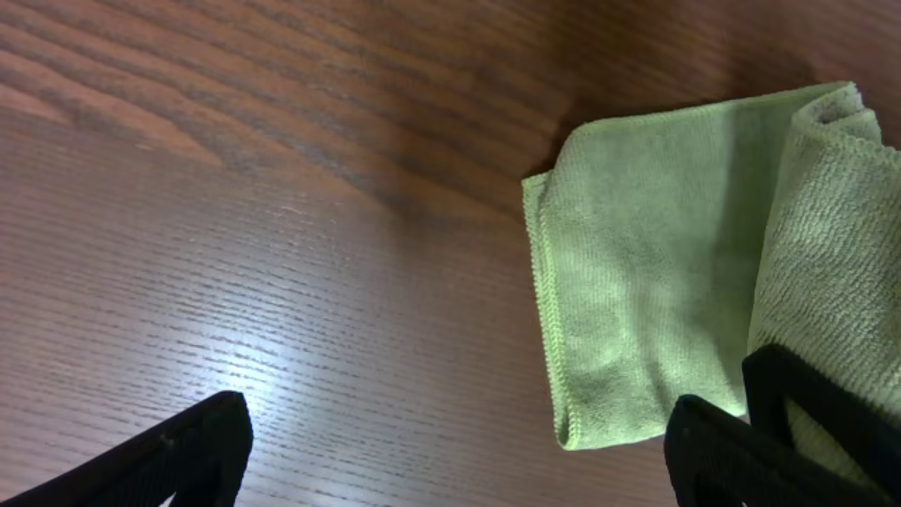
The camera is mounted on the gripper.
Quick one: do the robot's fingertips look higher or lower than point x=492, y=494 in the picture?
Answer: Higher
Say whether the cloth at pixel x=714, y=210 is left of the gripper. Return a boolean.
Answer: False
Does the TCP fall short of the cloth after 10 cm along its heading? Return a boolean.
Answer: True
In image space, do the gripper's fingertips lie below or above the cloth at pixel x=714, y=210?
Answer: Below
